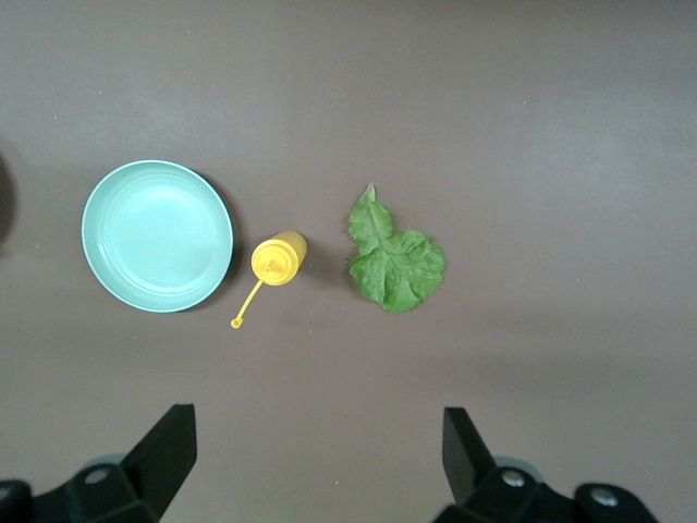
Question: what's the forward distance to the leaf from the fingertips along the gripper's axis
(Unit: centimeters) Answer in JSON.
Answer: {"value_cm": 40.0}

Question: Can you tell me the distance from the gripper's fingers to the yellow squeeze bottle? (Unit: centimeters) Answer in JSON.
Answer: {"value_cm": 27.1}

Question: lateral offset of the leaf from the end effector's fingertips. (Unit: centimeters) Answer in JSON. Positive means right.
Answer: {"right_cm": 7.6}

